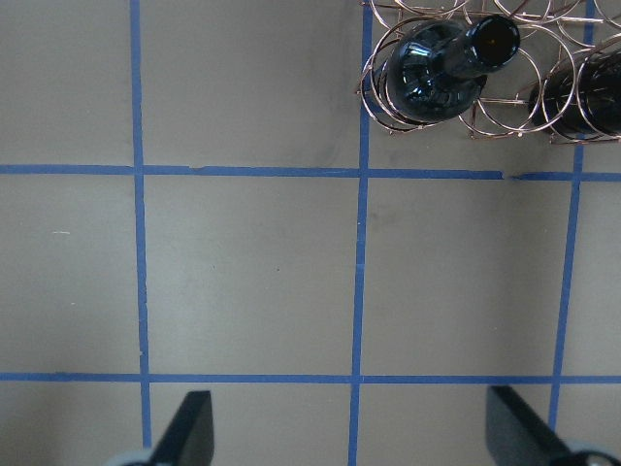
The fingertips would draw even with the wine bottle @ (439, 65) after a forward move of 5.6 in.
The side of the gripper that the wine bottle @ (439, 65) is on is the right.
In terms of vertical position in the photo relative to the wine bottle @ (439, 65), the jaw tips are further down.
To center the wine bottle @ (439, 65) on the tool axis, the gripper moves 2.7 in to the right and 6.0 in up.
